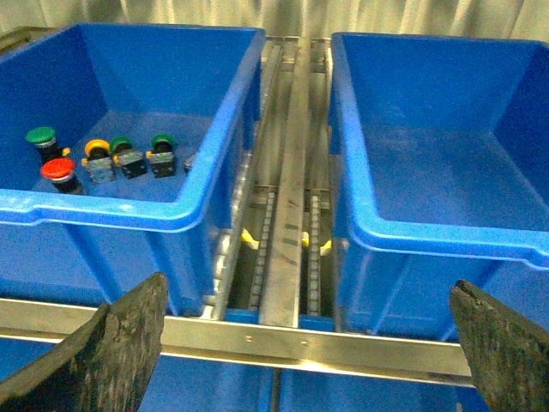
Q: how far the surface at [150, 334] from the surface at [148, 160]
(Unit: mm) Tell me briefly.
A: Approximately 530mm.
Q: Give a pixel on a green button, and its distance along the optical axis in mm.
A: [122, 147], 568mm
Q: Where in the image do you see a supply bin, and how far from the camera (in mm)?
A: [104, 214], 246mm
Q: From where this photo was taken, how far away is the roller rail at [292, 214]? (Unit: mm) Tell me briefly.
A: Looks like 477mm.
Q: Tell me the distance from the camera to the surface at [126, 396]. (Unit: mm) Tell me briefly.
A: About 79mm from the camera.
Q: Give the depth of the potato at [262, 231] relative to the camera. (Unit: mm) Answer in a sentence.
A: I can't find the potato in this picture.
